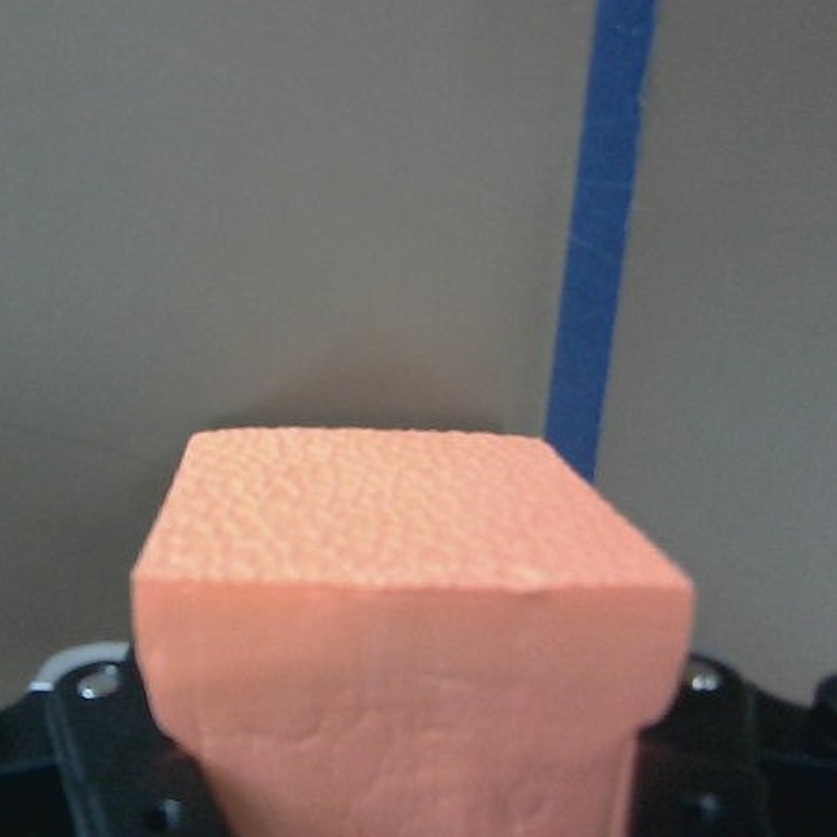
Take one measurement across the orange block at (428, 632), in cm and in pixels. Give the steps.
Physical size ≈ 6.1 cm
Edges: (135, 632), (690, 632)
Size in the image = 690 − 135 = 555 px
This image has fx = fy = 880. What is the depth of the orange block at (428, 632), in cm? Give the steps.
Distance from the camera = focal length × physical size ÷ size in the image = 880 × 6.1 ÷ 555 = 9.7 cm
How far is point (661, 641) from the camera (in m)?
0.10
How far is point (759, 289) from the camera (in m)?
0.15
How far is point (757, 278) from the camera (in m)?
0.15
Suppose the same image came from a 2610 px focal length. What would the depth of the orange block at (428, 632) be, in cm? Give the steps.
Distance from the camera = focal length × physical size ÷ size in the image = 2610 × 6.1 ÷ 555 = 28.7 cm
